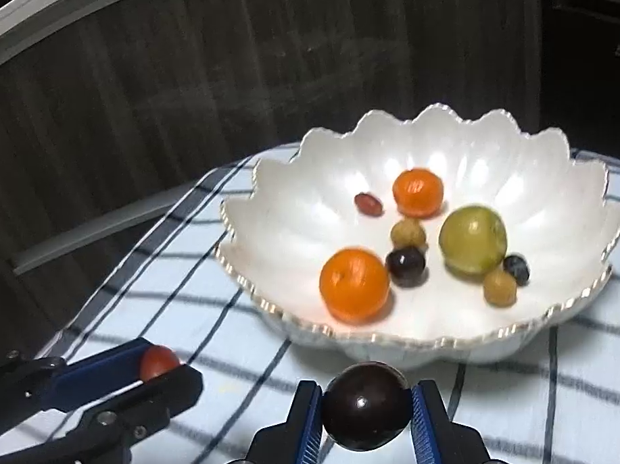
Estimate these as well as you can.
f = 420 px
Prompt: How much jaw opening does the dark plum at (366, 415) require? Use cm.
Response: The dark plum at (366, 415): about 2.8 centimetres.

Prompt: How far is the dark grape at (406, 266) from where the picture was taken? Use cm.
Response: It's 28.3 centimetres away.

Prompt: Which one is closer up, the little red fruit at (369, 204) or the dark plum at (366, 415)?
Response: It looks like the dark plum is nearer.

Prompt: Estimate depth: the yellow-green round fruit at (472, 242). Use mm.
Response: 268 millimetres or so.

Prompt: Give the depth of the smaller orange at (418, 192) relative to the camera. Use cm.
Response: The depth is 33.4 centimetres.

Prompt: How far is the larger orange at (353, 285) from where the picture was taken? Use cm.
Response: Roughly 25.6 centimetres from the viewpoint.

